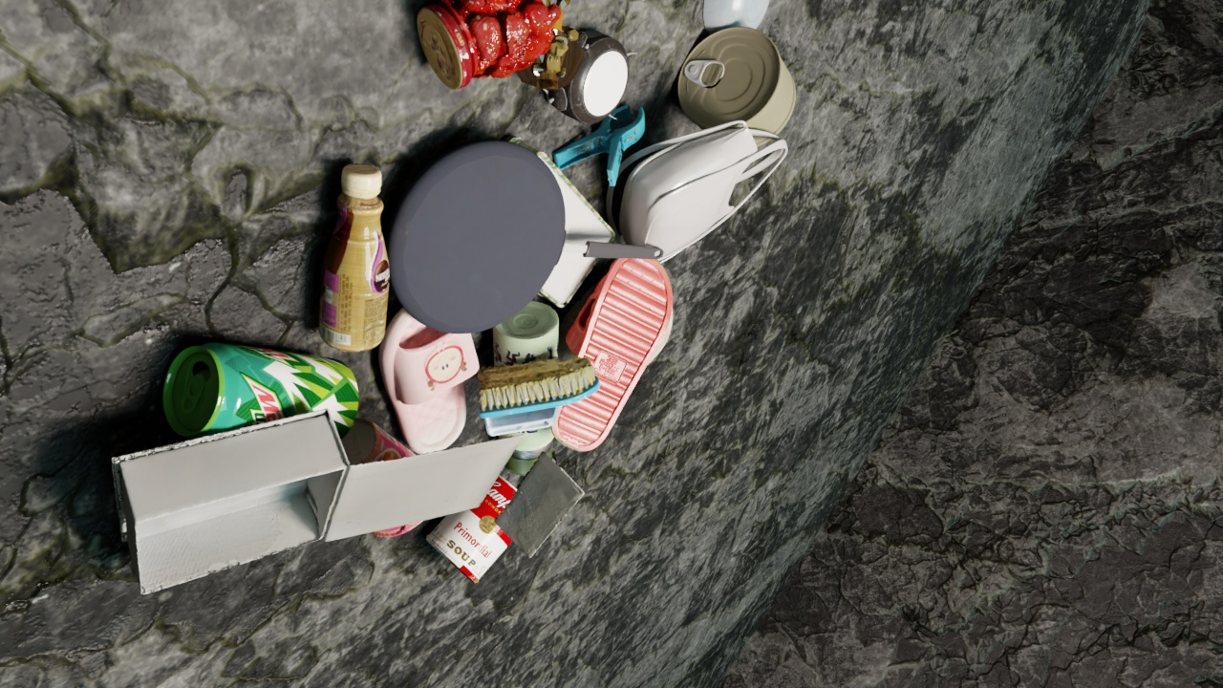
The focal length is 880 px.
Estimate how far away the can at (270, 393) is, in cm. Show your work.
Opposite edges: (162, 392), (359, 389)
Physical size: about 17.0 cm
Apparent size = sqrt((359 - 162)^2 + (392 - 389)^2) = 197 px
Distance from the camera = focal length * physical size / apparent size = 880 * 17.0 / 197 = 75.9 cm
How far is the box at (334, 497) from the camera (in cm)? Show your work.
Opposite edges: (122, 529), (574, 482)
Physical size: about 40.6 cm
Apparent size = sqrt((574 - 122)^2 + (529 - 482)^2) = 454 px
Distance from the camera = focal length * physical size / apparent size = 880 * 40.6 / 454 = 78.7 cm
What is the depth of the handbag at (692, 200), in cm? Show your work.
Opposite edges: (622, 239), (782, 138)
Physical size: about 22.9 cm
Apparent size = sqrt((782 - 622)^2 + (239 - 138)^2) = 189 px
Distance from the camera = focal length * physical size / apparent size = 880 * 22.9 / 189 = 106.6 cm
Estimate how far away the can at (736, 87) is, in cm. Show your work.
Opposite edges: (677, 84), (796, 84)
Physical size: about 14.4 cm
Apparent size = 796 - 677 = 119 px
Distance from the camera = focal length * physical size / apparent size = 880 * 14.4 / 119 = 106.5 cm
